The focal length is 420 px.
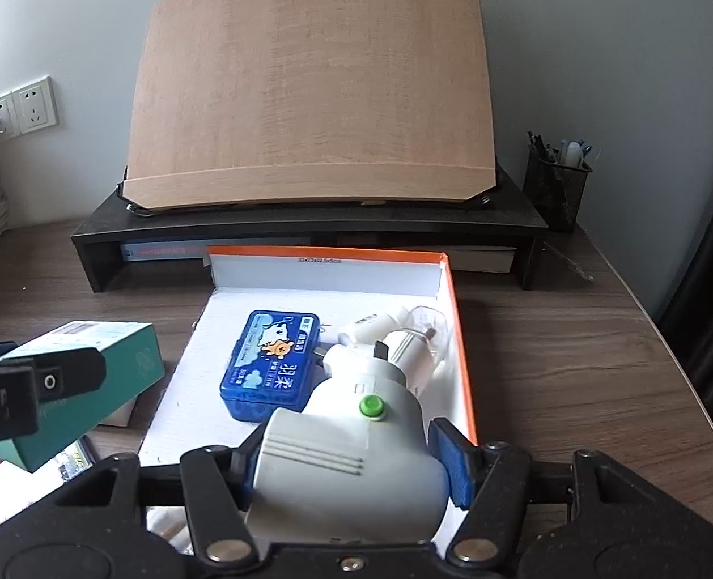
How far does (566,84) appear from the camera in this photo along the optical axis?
48.2cm

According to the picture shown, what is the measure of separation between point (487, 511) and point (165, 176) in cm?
41.6

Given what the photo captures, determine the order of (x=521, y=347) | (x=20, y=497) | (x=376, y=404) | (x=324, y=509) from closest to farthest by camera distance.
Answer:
(x=324, y=509) < (x=376, y=404) < (x=20, y=497) < (x=521, y=347)

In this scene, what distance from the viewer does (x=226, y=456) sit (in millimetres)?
97

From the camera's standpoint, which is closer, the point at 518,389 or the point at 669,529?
the point at 669,529

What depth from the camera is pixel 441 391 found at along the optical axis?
11.85 inches

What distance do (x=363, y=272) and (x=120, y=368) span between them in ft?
0.852

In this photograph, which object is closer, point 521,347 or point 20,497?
point 20,497

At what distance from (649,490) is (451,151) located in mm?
383

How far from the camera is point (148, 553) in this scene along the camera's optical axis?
0.156 feet

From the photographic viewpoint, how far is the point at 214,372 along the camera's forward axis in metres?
0.325

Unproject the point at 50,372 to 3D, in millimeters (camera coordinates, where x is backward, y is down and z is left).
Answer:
(-119, 27, 108)

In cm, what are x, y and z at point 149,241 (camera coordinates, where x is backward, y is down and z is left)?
(-44.0, -5.8, 23.5)

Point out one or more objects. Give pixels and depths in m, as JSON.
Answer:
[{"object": "cartoon label", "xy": [271, 363], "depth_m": 0.290}, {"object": "wooden desk", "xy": [577, 361], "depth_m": 0.339}, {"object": "black riser shelf", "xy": [305, 230], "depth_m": 0.380}, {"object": "tilted wooden board", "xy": [310, 94], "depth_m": 0.397}, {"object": "orange-rimmed white tray", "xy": [236, 303], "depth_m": 0.396}, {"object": "white plug-in adapter", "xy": [350, 463], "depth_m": 0.096}]

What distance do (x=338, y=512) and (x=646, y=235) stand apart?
0.749m

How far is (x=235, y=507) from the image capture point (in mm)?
66

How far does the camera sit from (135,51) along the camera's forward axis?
451 millimetres

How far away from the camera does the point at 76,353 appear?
0.447ft
